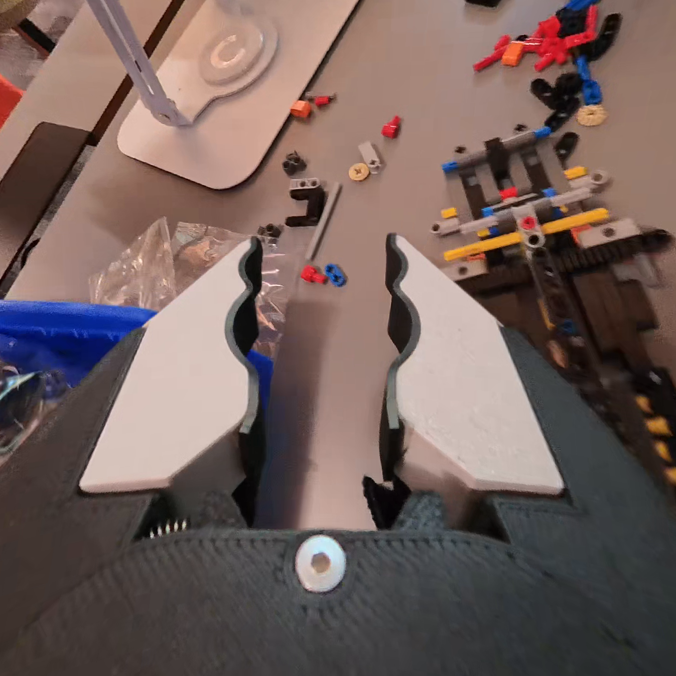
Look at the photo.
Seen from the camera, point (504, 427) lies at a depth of 7 cm.
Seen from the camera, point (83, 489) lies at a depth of 6 cm.
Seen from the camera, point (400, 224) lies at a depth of 24 cm.
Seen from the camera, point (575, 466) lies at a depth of 7 cm.
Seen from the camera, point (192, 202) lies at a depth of 30 cm.
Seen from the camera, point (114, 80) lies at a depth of 37 cm.
